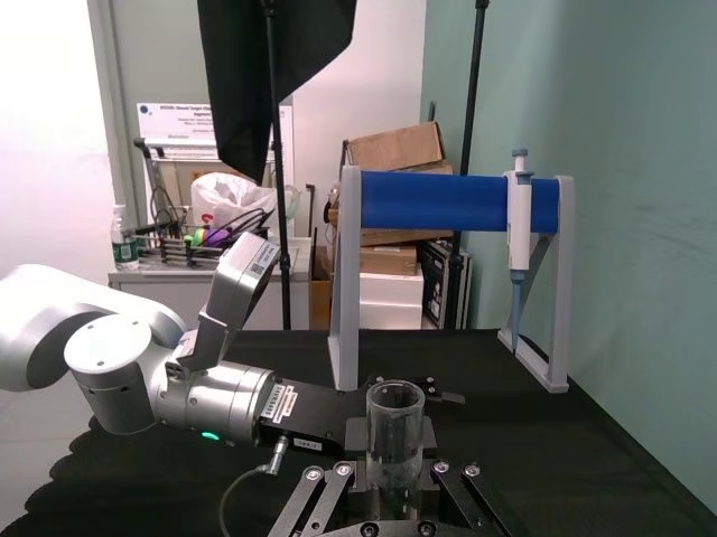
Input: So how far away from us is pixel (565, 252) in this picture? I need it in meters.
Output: Roughly 0.564 meters from the viewpoint.
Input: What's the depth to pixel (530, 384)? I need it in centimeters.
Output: Around 60.0 centimeters.
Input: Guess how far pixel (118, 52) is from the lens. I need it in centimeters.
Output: I'd estimate 242.0 centimeters.
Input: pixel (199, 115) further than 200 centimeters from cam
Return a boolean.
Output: True
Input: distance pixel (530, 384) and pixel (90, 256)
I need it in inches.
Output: Around 111.9 inches, point to point.
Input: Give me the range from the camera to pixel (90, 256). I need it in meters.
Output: The depth is 2.692 meters.
